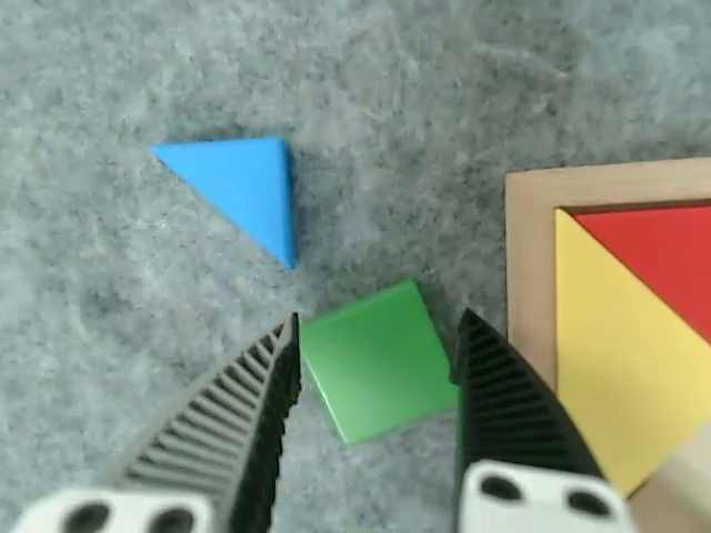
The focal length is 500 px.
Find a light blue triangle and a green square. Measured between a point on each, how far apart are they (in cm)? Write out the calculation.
Light blue triangle: pixel (240, 177), depth ≈ 11.7 cm
Green square: pixel (373, 354), depth ≈ 12.4 cm
Gap across the image ≈ 5.3 cm
Depth gap = 12.4 − 11.7 = 0.7 cm
Straight-line distance = √(gap across the image² + depth gap²) = √(5.3² + 0.7²) = 5.3 cm
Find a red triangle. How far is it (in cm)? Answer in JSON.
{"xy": [662, 243], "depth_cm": 11.1}
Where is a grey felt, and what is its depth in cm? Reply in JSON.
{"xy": [406, 104], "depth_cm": 12.0}
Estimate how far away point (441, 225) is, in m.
0.126
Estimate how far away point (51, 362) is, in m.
0.139
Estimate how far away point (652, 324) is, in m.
0.115
